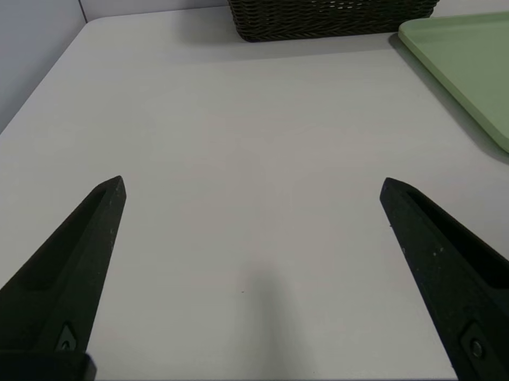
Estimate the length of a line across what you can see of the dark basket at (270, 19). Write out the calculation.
Actual size ~ 21.1 cm
Edge pixels: (234, 20), (406, 20)
Apparent size = 406 - 234 = 172 px
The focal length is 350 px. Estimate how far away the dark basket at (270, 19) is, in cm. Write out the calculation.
Distance from the camera = focal length * actual size / apparent size = 350 * 21.1 / 172 = 42.9 cm
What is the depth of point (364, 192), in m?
0.244
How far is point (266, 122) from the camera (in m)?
0.316
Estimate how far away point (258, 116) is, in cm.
32.4
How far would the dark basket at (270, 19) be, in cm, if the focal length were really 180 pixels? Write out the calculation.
Distance from the camera = focal length * actual size / apparent size = 180 * 21.1 / 172 = 22.1 cm
